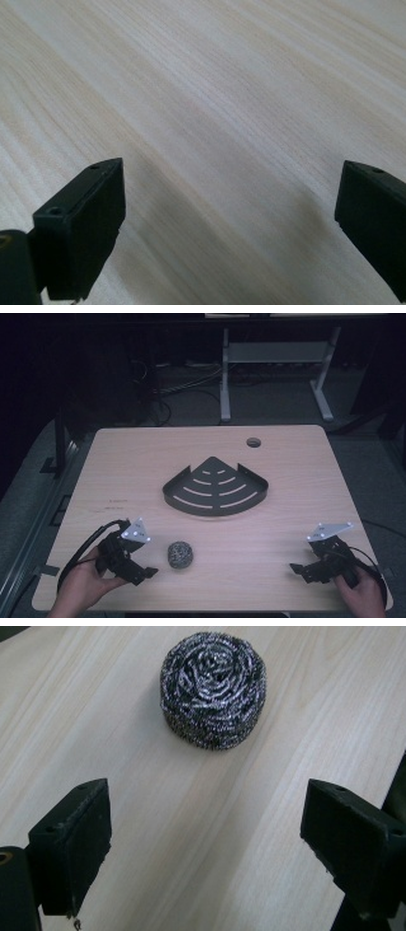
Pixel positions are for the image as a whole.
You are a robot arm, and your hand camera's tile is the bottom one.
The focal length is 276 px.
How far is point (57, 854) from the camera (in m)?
0.066
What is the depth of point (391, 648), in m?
0.182
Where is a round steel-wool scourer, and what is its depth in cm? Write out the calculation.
Location: (214, 687)
Edge pixels: (161, 691), (266, 691)
Apparent size = 266 − 161 = 105 px
Real size ≈ 5.2 cm
Distance from the camera = focal length × real size / apparent size = 276 × 5.2 / 105 = 13.7 cm
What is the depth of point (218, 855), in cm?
15.8
